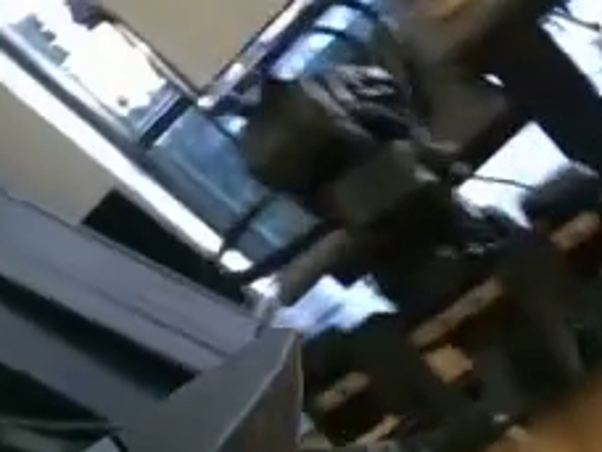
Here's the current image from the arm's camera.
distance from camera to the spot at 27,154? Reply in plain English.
From the lens, the spot at 27,154 is about 3.58 m away.

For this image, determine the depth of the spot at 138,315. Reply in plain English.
The scene depth at the spot at 138,315 is 3.20 m.

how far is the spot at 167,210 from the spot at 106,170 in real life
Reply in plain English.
The actual distance between the spot at 106,170 and the spot at 167,210 is close to 0.30 m.

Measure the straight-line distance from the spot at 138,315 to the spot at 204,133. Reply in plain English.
The spot at 204,133 lies at a distance from the spot at 138,315 of about 0.87 m.

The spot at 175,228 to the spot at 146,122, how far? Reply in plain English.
As the crow flies, the spot at 175,228 to the spot at 146,122 is 0.46 m.

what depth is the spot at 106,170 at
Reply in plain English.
The spot at 106,170 is at a depth of 3.63 m.

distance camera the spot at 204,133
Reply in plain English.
The spot at 204,133 sits 3.66 m from the camera.

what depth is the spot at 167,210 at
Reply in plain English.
In camera coordinates, the spot at 167,210 has a depth of 3.72 m.

